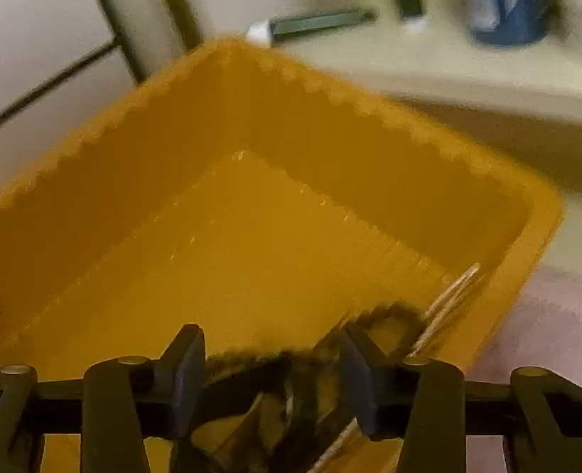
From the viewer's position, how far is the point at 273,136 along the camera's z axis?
306 mm

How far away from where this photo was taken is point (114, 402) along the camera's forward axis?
3.02 inches

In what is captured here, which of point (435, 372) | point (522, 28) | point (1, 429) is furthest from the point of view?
point (522, 28)

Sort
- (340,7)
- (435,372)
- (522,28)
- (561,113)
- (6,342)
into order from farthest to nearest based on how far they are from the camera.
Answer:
(340,7) → (6,342) → (522,28) → (561,113) → (435,372)

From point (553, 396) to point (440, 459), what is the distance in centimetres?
2.7

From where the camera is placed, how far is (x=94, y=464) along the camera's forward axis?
0.06 m

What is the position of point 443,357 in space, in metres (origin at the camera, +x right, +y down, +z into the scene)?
(0.052, 0.041, 0.174)

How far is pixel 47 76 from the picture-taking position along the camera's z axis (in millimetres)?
458

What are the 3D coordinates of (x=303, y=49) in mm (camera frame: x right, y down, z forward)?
(8, -114, 312)

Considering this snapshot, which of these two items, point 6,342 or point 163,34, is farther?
point 163,34

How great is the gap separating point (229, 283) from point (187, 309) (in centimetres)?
2.6

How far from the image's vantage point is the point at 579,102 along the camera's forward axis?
18.9 cm

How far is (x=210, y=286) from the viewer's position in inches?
11.09

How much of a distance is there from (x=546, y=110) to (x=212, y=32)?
0.21 metres

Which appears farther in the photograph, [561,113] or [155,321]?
[155,321]

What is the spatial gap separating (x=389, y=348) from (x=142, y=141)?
169mm

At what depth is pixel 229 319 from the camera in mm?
265

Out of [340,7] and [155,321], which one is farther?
[340,7]

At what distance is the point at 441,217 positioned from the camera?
0.26 meters

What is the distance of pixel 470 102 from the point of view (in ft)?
0.75

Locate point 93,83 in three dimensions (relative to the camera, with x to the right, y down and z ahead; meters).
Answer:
(-0.198, -0.151, 0.492)

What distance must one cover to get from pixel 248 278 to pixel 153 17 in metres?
0.31

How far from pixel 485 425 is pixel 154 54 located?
492 mm
